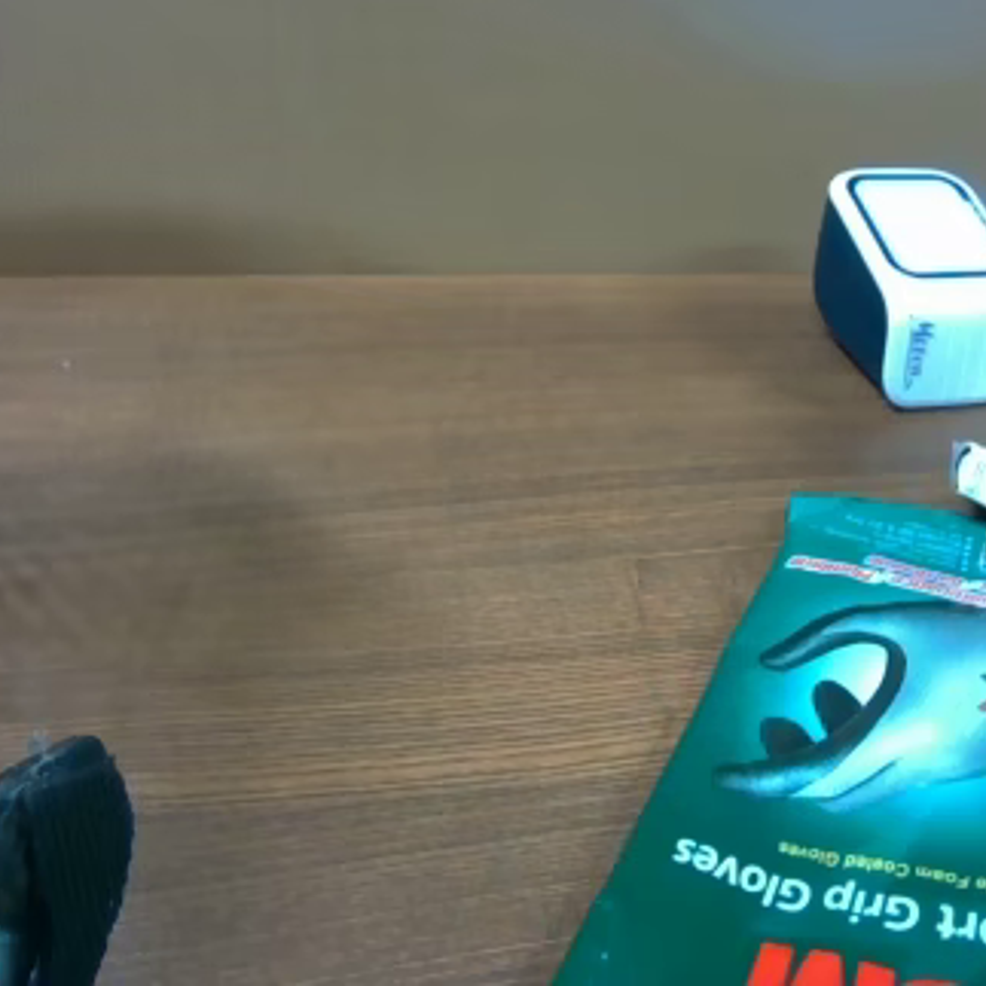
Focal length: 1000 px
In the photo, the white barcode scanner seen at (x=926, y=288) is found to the right of the gripper.
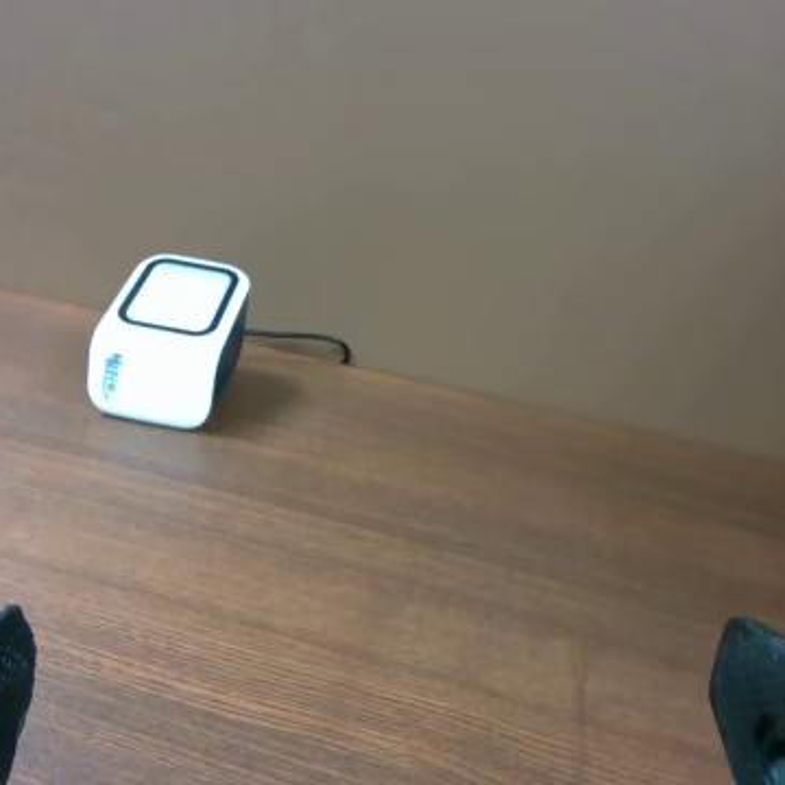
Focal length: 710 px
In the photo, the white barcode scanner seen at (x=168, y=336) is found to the left of the gripper.
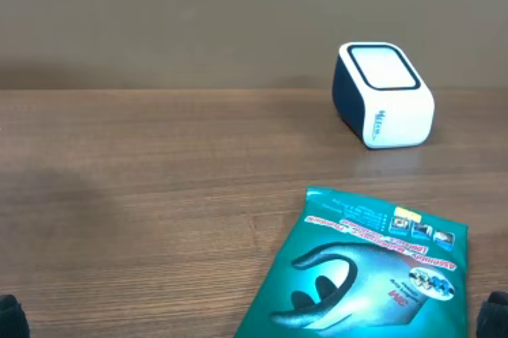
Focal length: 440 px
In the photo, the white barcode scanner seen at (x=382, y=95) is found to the right of the gripper.
